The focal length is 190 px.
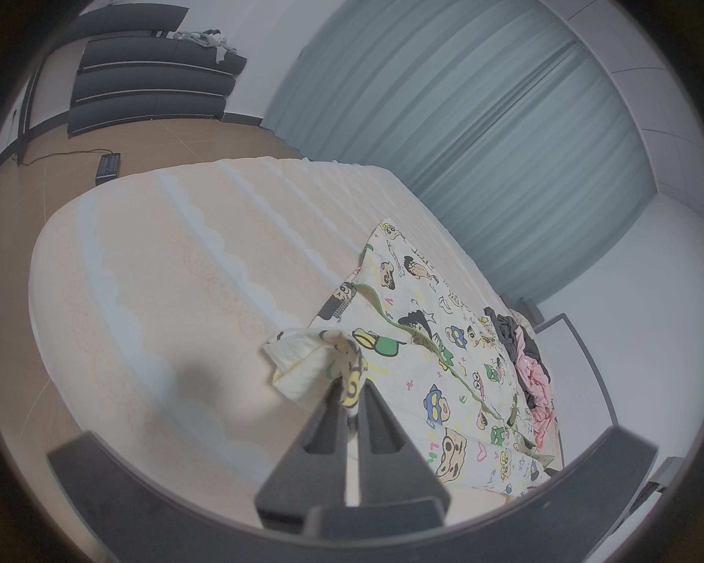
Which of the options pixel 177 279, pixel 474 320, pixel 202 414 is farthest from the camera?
pixel 474 320

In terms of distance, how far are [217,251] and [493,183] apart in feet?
5.800

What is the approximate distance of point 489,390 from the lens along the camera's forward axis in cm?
25.1

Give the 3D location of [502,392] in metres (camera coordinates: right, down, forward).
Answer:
(0.310, 0.227, 0.290)

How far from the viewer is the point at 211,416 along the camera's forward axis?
0.064 meters

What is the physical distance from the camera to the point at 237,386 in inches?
3.19

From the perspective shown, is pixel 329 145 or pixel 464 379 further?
pixel 329 145

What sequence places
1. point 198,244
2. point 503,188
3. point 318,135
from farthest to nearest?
point 318,135, point 503,188, point 198,244

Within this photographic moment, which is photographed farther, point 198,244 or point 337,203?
point 337,203

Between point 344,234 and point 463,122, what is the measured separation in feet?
5.286

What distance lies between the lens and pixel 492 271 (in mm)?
1540

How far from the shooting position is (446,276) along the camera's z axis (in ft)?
1.526

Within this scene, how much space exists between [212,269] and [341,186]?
328mm

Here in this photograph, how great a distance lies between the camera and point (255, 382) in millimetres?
88

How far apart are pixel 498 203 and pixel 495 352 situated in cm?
143.7

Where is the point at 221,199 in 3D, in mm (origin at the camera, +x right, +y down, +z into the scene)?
(-118, -75, 145)

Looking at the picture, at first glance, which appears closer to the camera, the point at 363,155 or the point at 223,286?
the point at 223,286

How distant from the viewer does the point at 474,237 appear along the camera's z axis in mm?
1438

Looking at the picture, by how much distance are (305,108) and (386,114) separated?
0.729 meters

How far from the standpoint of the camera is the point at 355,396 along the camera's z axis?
2.77 inches

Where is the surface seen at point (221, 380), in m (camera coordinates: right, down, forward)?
(-0.065, 0.050, 0.077)

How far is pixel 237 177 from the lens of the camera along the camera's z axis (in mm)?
178

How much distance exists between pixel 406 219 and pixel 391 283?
375 mm
